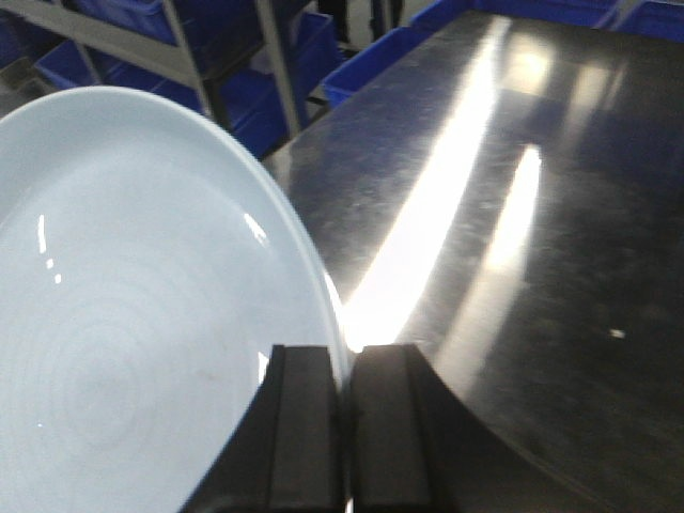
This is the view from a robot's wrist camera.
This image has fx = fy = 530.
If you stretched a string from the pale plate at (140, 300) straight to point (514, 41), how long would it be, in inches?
26.0 inches.
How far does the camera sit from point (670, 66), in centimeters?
59.7 centimeters.
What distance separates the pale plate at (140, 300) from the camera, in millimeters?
169 millimeters.
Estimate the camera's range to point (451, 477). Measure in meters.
0.071 meters.
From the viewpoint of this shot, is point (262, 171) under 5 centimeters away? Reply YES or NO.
NO.
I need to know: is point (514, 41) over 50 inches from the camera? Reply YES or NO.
NO.
